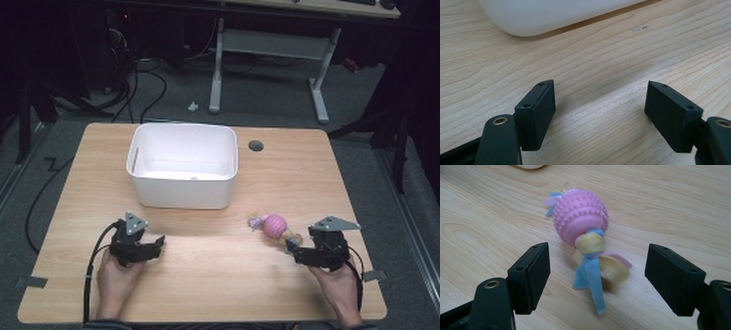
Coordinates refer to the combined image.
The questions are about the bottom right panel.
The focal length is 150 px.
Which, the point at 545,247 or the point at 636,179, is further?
the point at 636,179

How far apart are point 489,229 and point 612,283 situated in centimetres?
16.6

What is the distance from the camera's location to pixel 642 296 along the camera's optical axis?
0.148 m

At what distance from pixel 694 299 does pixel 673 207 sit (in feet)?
0.546

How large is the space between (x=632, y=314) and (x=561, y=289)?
0.073 meters

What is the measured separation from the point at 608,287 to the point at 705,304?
95 mm

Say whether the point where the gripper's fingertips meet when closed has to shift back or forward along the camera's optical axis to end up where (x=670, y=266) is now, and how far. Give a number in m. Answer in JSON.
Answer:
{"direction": "back", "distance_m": 0.034}

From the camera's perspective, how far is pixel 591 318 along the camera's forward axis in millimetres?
140

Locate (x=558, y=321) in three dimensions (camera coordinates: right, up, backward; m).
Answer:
(-0.025, -0.070, -0.139)

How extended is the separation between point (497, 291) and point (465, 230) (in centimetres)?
17.8

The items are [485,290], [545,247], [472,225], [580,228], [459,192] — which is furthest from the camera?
[459,192]

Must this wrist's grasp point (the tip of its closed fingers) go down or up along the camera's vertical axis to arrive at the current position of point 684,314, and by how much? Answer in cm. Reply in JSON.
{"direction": "down", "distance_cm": 2.6}

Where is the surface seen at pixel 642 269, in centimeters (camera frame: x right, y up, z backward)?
(6.2, -2.4, -16.1)

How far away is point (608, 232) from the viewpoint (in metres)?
0.183

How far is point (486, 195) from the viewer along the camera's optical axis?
0.217 meters

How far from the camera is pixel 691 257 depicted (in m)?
0.167

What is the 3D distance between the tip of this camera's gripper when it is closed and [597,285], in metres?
0.032

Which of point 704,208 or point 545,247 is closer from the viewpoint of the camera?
point 545,247

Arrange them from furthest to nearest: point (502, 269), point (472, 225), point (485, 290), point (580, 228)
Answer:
1. point (472, 225)
2. point (502, 269)
3. point (580, 228)
4. point (485, 290)

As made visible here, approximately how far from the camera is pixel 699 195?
0.693 feet

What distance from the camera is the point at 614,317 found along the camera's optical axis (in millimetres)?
140

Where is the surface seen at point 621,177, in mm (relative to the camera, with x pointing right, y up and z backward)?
(56, 108, -231)

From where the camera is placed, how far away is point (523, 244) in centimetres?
17.8

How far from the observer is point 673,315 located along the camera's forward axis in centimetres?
14.0

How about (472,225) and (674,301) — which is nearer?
(674,301)

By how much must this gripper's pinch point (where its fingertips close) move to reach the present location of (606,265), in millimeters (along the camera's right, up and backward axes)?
(10, -9, -21)

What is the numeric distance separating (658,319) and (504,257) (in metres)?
0.174
